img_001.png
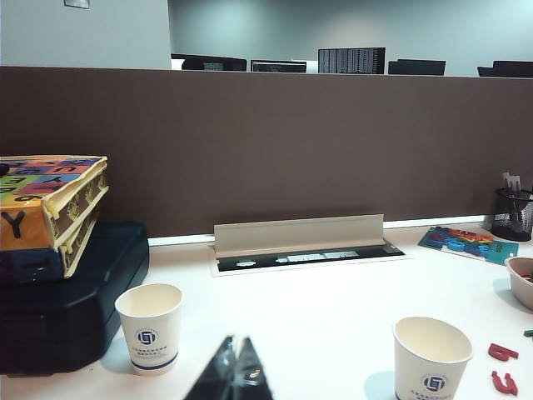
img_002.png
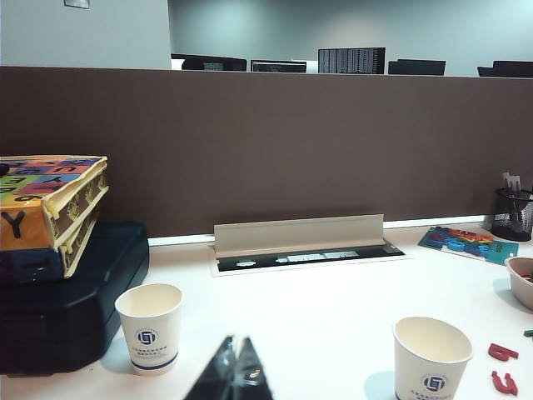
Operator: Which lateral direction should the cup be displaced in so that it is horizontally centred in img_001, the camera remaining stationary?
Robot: Right
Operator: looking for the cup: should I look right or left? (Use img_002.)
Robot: Left
